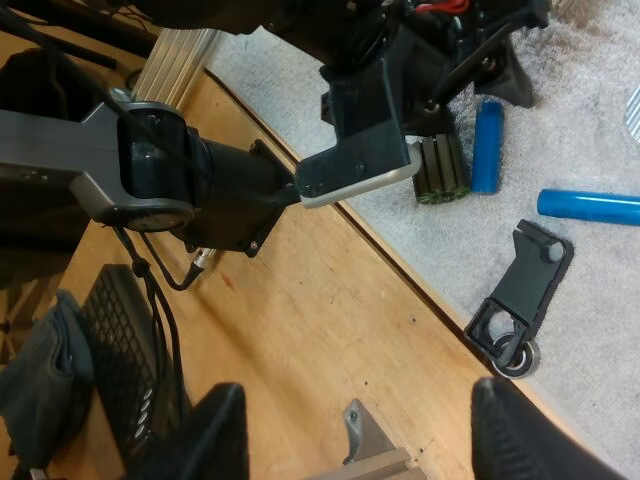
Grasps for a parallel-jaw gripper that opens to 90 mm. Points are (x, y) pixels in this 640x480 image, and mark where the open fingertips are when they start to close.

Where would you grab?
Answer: [[484, 281], [561, 321]]

